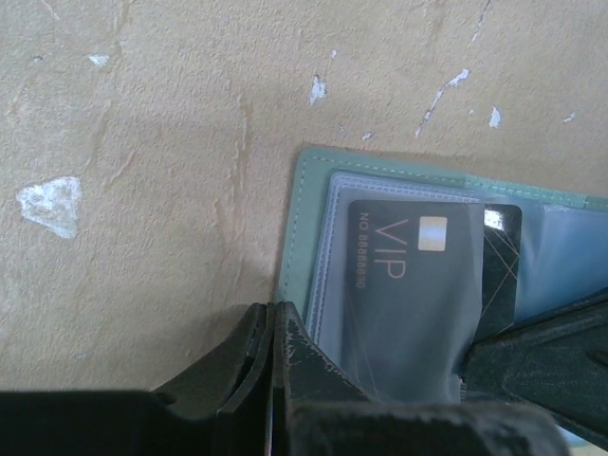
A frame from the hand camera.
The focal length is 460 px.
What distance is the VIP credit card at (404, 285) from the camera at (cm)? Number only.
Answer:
16.1
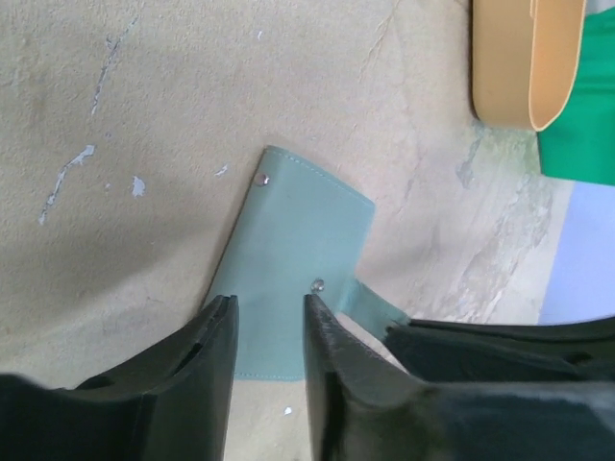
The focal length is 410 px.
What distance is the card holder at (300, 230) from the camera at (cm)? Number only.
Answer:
20.9
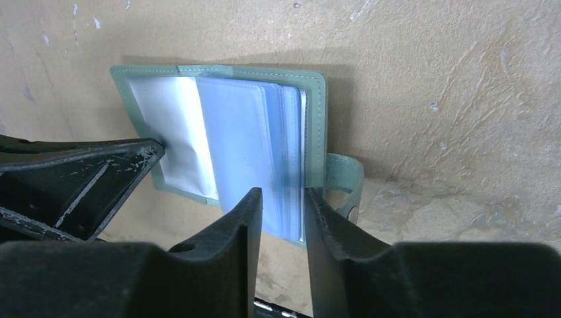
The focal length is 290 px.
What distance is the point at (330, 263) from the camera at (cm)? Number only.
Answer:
6.3
